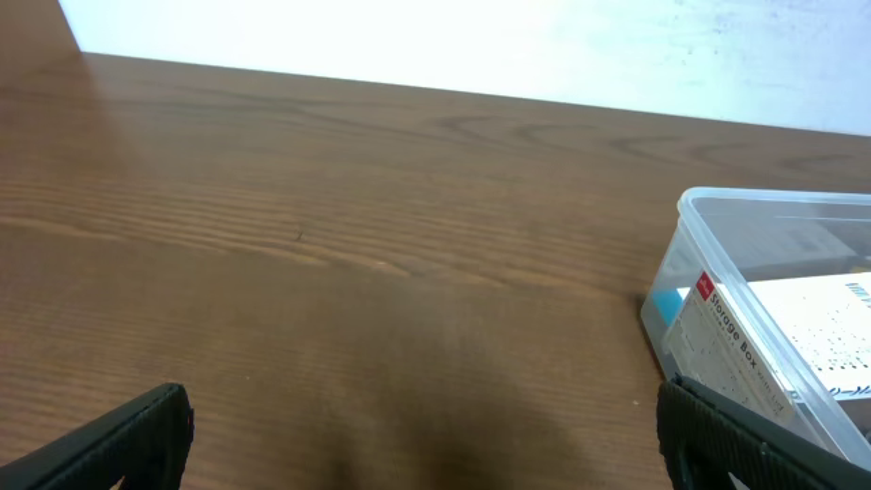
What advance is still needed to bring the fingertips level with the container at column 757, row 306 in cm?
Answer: Around 9.1 centimetres forward.
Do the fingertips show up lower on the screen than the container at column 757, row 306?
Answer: Yes.
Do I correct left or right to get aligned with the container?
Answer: That's right.
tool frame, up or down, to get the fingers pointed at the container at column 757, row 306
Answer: It's down.
